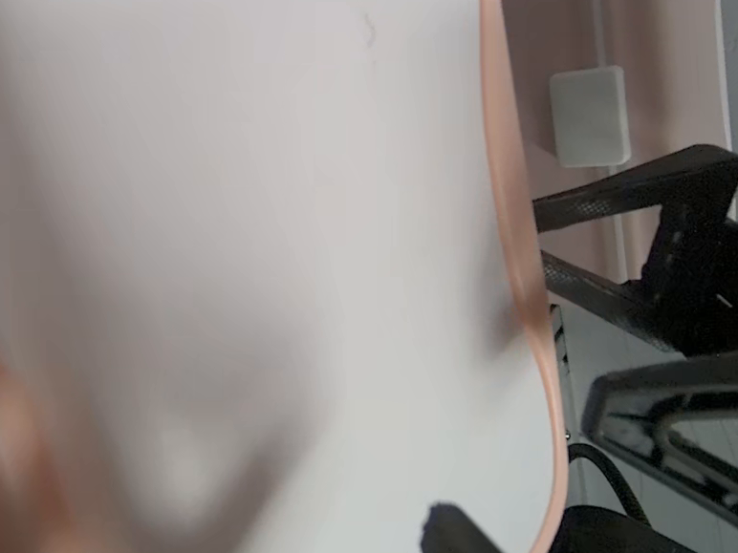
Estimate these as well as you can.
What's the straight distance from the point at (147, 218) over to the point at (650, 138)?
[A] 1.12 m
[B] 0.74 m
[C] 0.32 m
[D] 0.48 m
[C]
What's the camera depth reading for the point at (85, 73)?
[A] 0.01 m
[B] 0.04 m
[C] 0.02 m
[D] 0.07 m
[D]
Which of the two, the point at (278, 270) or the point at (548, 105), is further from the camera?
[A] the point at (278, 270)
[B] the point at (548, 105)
[B]
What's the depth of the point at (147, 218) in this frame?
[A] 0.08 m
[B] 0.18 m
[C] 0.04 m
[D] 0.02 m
[A]
